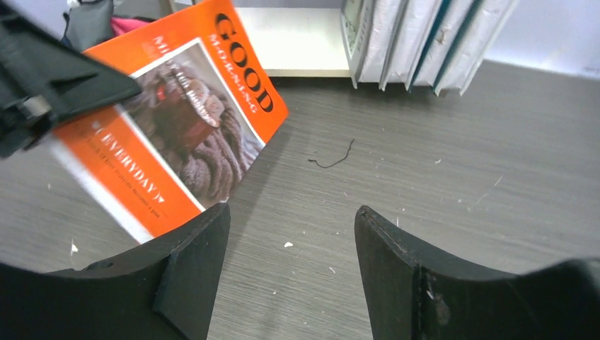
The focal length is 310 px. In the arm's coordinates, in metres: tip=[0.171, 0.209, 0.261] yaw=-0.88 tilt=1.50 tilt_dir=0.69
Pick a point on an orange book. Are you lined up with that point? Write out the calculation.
Orange book: at (159, 154)
Going straight down, the gripper lands at: (298, 315)
Gap right in the image ≈ -0.116 m
Gap up in the image ≈ 0.093 m
Image right, in the arm's axes = (cos(yaw), sin(yaw)) = (cos(-0.88), sin(-0.88)) = (0.637, -0.771)
Image up, in the arm's axes = (-sin(yaw), cos(yaw)) = (0.771, 0.637)
Move = gap right * image right + gap up * image up = -0.116 * (0.637, -0.771) + 0.093 * (0.771, 0.637) = (-0.002, 0.149) m
Target = tip + move = (0.171, 0.209) + (-0.002, 0.149) = (0.169, 0.358) m
Distance to move = sqrt((-0.002)^2 + 0.149^2) = 0.149 m
Lined up (within 0.02 m)? 0.149 >= 0.02, so no
